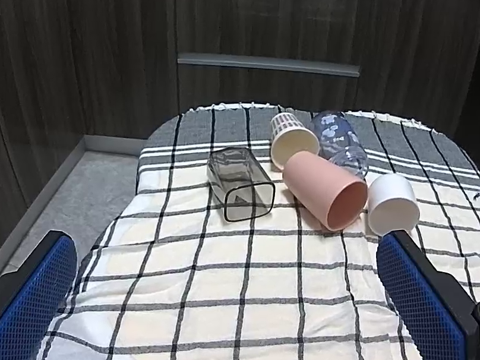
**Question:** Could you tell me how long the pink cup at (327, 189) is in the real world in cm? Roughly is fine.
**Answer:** 12 centimetres

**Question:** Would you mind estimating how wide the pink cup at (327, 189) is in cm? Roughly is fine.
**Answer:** 7 centimetres

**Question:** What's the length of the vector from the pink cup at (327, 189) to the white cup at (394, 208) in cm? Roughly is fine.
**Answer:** 9 centimetres

